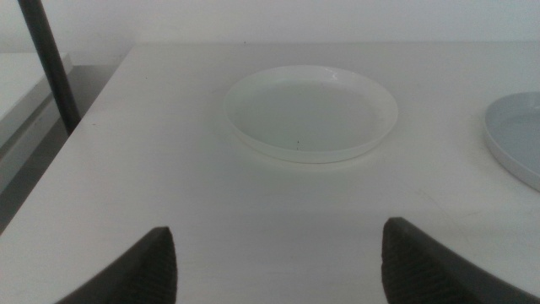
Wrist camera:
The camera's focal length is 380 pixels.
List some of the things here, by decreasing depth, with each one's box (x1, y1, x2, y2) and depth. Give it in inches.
white round tray: [224, 66, 397, 163], 16.5 in
gray round tray: [484, 92, 540, 191], 15.8 in
black metal pole: [19, 0, 81, 134], 14.0 in

